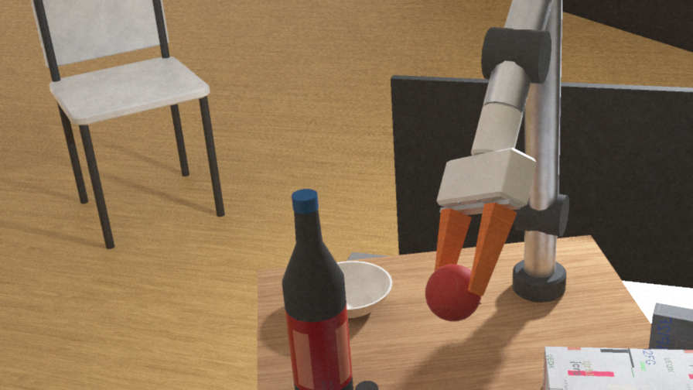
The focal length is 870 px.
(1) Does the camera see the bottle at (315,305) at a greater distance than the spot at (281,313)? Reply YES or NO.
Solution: NO
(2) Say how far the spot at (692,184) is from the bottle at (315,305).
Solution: 0.86 m
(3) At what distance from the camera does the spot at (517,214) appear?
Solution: 1.26 m
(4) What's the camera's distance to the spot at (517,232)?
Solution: 1.72 m
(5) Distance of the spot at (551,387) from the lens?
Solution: 1.04 m
